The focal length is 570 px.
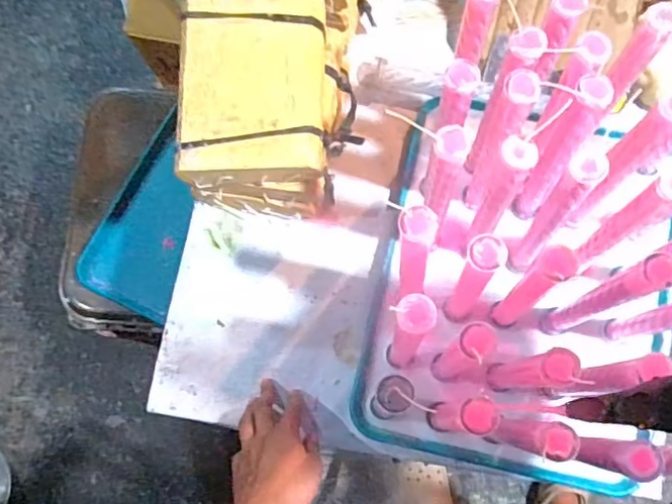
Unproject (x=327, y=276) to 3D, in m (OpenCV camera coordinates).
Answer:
(-0.009, 0.032, 0.731)

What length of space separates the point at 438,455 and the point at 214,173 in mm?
411

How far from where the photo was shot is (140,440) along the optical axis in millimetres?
1428

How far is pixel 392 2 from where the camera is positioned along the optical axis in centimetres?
80.6

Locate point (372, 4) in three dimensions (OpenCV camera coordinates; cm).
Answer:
(5.1, -32.9, 78.9)

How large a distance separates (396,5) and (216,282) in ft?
1.48

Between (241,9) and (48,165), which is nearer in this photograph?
(241,9)

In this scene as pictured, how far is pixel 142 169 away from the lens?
43.60 inches

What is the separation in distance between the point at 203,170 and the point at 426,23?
39.5 cm

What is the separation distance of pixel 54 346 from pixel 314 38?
1.18 m

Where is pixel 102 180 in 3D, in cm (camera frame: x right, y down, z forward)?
(-42.5, -12.8, 109.8)

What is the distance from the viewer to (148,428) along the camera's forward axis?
1431mm

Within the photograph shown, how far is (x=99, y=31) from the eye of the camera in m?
1.68

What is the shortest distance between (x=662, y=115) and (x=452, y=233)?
0.28m

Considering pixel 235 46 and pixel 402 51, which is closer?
pixel 235 46

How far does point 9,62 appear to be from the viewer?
65.82 inches

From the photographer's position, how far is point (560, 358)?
407mm

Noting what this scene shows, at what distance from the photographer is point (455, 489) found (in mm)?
1296

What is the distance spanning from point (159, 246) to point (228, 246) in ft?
1.28

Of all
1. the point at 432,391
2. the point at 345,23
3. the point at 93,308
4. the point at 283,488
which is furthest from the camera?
the point at 93,308

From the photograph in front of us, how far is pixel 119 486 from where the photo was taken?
1.41 meters

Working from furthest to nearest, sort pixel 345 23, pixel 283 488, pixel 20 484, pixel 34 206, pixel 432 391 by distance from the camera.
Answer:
pixel 34 206 > pixel 20 484 > pixel 345 23 > pixel 432 391 > pixel 283 488

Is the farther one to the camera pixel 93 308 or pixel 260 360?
pixel 93 308
